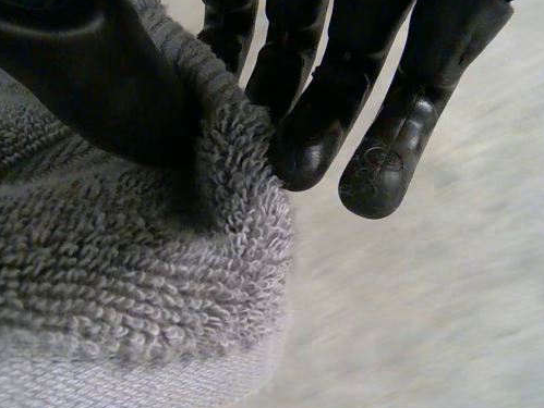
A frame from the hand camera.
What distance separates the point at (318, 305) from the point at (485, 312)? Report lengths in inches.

7.9

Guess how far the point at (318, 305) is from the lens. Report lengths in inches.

21.4

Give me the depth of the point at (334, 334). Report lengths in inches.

21.3

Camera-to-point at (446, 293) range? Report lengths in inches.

21.3

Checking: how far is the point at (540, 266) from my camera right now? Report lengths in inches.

21.2

